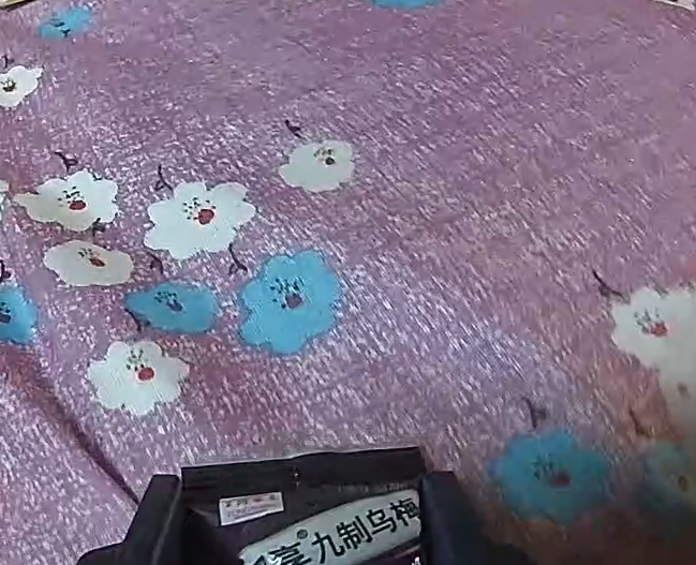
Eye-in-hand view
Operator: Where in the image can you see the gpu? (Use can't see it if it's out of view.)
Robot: can't see it
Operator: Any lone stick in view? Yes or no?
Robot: No
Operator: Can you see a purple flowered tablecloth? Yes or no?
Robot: Yes
